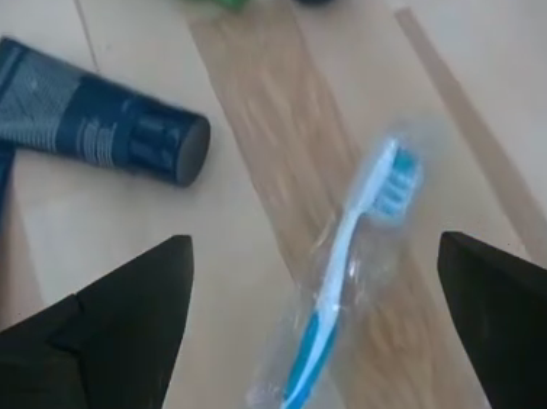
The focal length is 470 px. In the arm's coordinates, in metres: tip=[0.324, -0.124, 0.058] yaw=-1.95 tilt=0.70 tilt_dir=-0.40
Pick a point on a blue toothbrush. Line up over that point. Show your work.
Blue toothbrush: pixel (335, 266)
Spot straight below the gripper: (300, 282)
Offset right in the image ~ 0.014 m
Offset up in the image ~ 0.006 m
Image right, in the arm's axes = (cos(yaw), sin(yaw)) = (cos(-1.95), sin(-1.95)) = (-0.370, -0.929)
Image up, in the arm's axes = (-sin(yaw), cos(yaw)) = (0.929, -0.370)
Move = offset right * image right + offset up * image up = 0.014 * (-0.370, -0.929) + 0.006 * (0.929, -0.370) = (0.000, -0.015) m
Goal = tip + move = (0.324, -0.124) + (0.000, -0.015) = (0.324, -0.139) m
Length of the move = sqrt(0.000**2 + (-0.015)**2) = 0.015 m
Already lined up (within 0.02 m)? 0.015 < 0.02, so yes
